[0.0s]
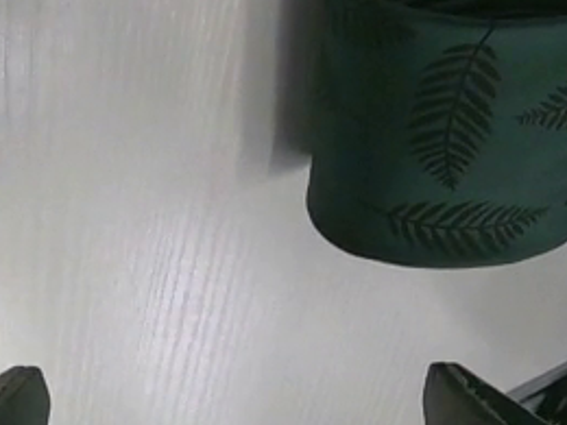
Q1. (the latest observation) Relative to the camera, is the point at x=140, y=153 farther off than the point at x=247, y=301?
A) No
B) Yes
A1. A)

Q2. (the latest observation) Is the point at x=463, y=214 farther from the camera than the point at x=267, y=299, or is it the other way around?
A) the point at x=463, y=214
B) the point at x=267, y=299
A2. B)

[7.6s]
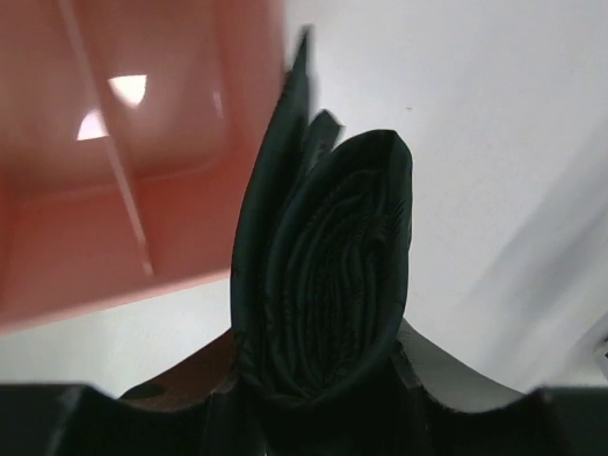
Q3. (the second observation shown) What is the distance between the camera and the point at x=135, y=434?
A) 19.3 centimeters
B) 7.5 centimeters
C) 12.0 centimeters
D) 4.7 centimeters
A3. D)

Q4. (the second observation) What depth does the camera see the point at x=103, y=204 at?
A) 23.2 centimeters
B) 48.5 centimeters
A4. A)

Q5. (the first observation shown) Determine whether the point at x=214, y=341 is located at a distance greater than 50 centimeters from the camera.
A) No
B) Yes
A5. A)

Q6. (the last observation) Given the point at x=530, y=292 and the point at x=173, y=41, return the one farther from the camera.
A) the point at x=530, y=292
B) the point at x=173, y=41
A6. A)

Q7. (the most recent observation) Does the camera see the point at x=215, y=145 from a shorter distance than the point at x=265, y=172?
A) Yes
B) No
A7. B)

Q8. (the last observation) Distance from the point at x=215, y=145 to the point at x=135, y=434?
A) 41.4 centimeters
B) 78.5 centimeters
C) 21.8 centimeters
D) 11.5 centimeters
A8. C)

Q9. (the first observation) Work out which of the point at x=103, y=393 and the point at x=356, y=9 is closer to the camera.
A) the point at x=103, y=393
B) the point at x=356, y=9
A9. B)

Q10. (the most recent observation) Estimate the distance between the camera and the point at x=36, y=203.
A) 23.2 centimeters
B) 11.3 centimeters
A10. A)

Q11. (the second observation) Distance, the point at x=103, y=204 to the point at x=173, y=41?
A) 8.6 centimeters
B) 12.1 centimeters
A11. A)

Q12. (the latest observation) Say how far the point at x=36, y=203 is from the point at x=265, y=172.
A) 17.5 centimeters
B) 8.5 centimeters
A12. A)

